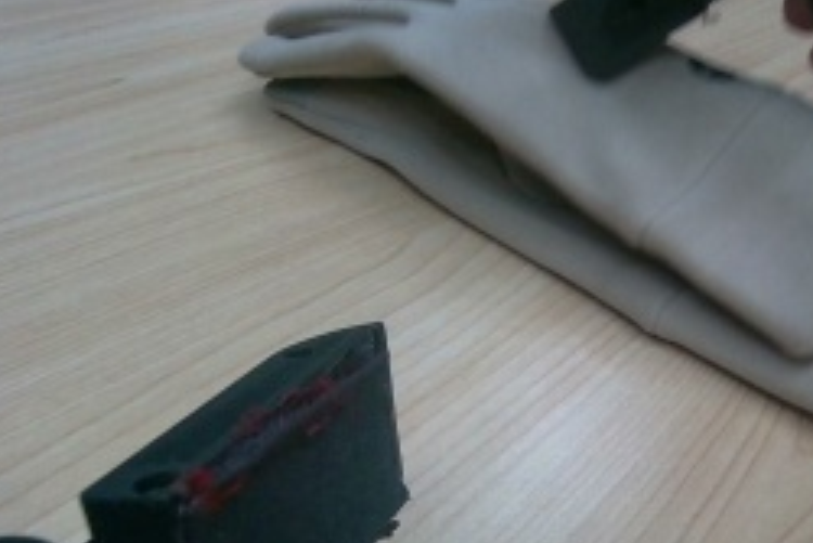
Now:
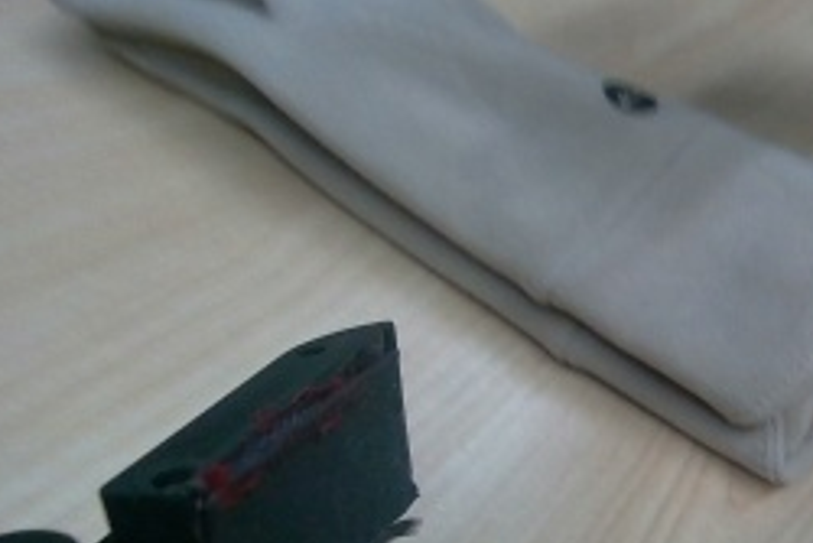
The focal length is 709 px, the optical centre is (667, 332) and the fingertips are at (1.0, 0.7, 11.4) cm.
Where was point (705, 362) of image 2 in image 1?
[773, 297]
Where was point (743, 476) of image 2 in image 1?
[811, 425]
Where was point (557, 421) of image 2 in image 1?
[645, 384]
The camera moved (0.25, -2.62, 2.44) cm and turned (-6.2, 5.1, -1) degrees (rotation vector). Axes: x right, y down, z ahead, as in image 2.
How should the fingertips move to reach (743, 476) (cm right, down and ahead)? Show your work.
Same point in image 1: (811, 425)
Lens distortion: small
Corrected for the turn = (811, 425) rotated by (6.2, -5.1, 1) degrees = (744, 349)
Shift in y = 349 - 476 = -127 px
Pixels from centre = 349 - 332 = 17 px
Depth = (focal length * move down - pixels from centre * move ahead) / shift = (709 * (-2.62) - 17 * 2.44) / (-127) = (-1857.58 - 41.48) / (-127) = -1899.06 / (-127) = 15.0 cm
Right of the camera = (x - centre x) * depth / focal length = (743 - 667) * 15.0 / 709 = 1.6 cm
Down from the camera = (y - centre y) * depth / focal length = (476 - 332) * 15.0 / 709 = 3.0 cm
Offset = (right, down, depth) - fingertips = (1.6, 3.0, 15.0) - (1.0, 0.7, 11.4) = (0.6, 2.3, 3.6) cm
Between the fingers? no
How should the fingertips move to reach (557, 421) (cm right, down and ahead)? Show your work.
Same point in image 1: (645, 384)
Lens distortion: small
Corrected for the turn = (645, 384) rotated by (6.2, -5.1, 1) degrees = (581, 306)
Shift in y = 306 - 421 = -115 px
Pixels from centre = 306 - 332 = -26 px
Depth = (focal length * move down - pixels from centre * move ahead) / shift = (709 * (-2.62) - (-26) * 2.44) / (-115) = (-1857.58 - (-63.44)) / (-115) = -1794.14 / (-115) = 15.6 cm
Right of the camera = (x - centre x) * depth / focal length = (557 - 667) * 15.6 / 709 = -2.4 cm
Down from the camera = (y - centre y) * depth / focal length = (421 - 332) * 15.6 / 709 = 2.0 cm
Offset = (right, down, depth) - fingertips = (-2.4, 2.0, 15.6) - (1.0, 0.7, 11.4) = (-3.4, 1.3, 4.2) cm
Between the fingers? no
